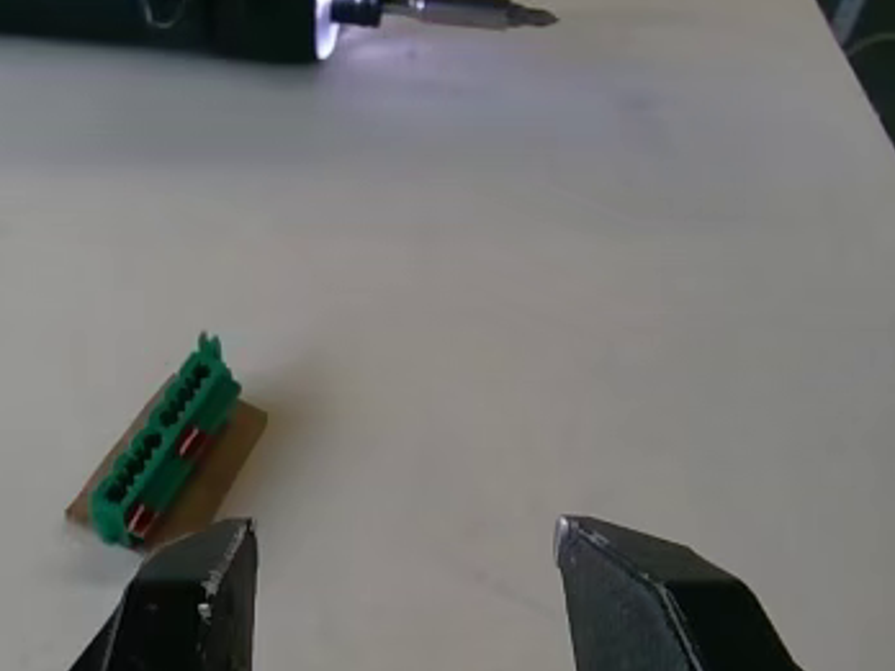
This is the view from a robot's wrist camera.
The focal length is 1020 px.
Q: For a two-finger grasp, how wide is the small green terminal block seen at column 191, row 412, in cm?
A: 1.3 centimeters
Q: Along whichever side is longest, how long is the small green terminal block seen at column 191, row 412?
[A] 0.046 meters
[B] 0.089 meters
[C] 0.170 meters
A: [A]
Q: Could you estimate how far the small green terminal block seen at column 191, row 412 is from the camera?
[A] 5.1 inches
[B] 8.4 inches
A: [B]
